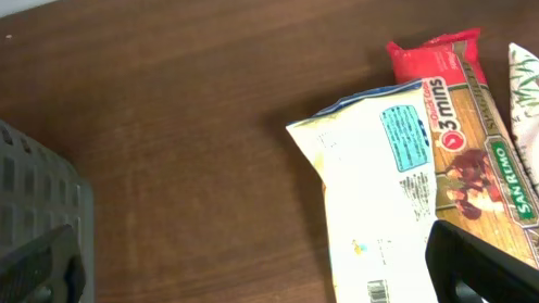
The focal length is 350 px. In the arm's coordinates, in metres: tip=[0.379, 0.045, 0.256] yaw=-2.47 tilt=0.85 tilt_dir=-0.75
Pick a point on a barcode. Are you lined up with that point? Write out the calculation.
Barcode: at (376, 286)
Going straight down, the gripper lands at: (299, 253)
Gap right in the image ≈ 0.066 m
Gap up in the image ≈ -0.027 m
Image right, in the arm's axes = (cos(yaw), sin(yaw)) = (cos(-2.47), sin(-2.47)) = (-0.783, -0.622)
Image up, in the arm's axes = (-sin(yaw), cos(yaw)) = (0.622, -0.783)
Move = gap right × image right + gap up × image up = 0.066 × (-0.783, -0.622) + (-0.027) × (0.622, -0.783) = (-0.068, -0.020) m
Target = tip + move = (0.379, 0.045) + (-0.068, -0.020) = (0.311, 0.025) m
Distance to move = √((-0.068)² + (-0.020)²) = 0.071 m
Lined up (within 0.02 m)? 0.071 ≥ 0.02, so no
